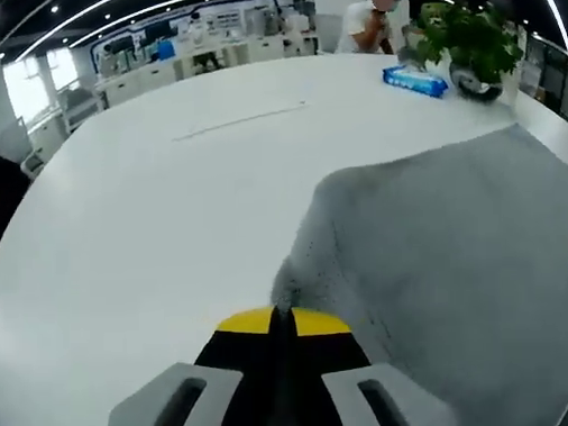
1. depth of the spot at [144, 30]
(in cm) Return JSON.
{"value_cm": 315.2}
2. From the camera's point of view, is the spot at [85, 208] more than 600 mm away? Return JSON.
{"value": false}
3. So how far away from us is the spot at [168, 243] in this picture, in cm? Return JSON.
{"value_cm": 20.5}
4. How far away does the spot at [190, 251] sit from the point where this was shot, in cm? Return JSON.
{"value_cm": 19.7}
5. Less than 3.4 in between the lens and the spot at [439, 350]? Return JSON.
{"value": false}
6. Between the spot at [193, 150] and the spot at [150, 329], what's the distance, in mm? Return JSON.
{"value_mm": 263}
